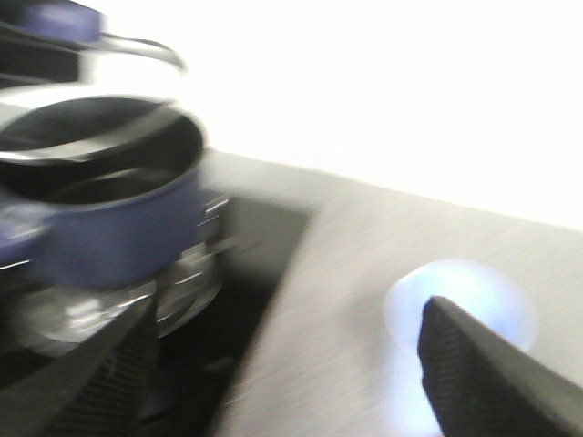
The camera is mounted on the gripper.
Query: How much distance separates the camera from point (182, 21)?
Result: Approximately 542mm.
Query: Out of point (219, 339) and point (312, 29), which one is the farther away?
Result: Point (312, 29).
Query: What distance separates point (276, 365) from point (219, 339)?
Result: Approximately 54mm.
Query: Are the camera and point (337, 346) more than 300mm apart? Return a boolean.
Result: True
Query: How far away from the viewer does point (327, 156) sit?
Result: Approximately 600mm.
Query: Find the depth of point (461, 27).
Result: Approximately 475mm.
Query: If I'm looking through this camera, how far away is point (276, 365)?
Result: Approximately 370mm.
